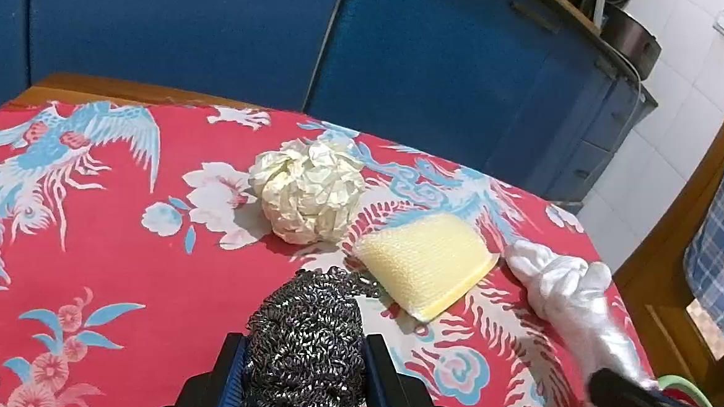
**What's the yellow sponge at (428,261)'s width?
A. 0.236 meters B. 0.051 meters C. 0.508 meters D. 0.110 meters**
B. 0.051 meters

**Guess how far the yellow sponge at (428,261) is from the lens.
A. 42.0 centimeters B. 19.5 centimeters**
B. 19.5 centimeters

